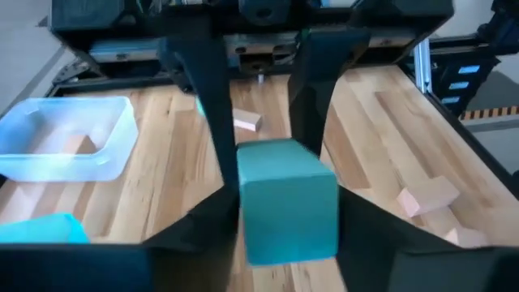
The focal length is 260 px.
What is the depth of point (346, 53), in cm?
12.8
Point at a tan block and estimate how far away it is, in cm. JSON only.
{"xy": [430, 195], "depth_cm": 33.3}
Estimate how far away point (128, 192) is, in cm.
37.5
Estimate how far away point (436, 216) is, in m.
0.335
